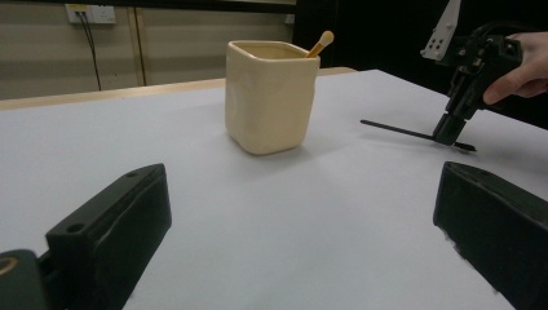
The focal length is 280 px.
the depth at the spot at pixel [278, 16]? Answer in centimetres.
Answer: 171.1
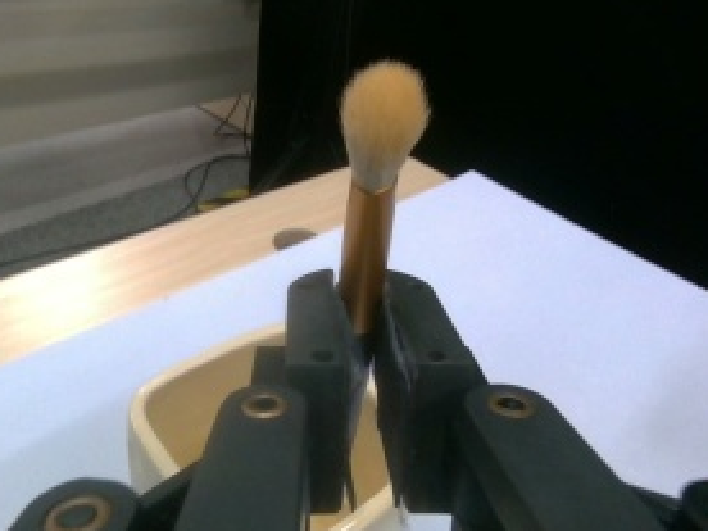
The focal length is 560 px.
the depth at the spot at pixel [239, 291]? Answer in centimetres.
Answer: 39.5
